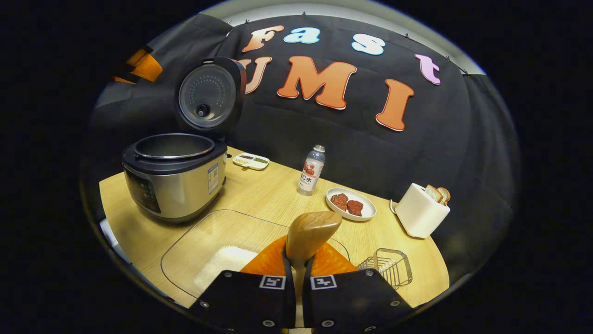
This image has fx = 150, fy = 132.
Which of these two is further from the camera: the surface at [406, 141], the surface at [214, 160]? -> surface at [406, 141]
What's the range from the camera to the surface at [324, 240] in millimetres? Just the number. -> 88
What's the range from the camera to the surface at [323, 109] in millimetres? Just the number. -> 659
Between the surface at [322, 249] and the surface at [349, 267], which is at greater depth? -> surface at [322, 249]
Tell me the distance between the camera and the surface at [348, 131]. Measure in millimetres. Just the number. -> 661
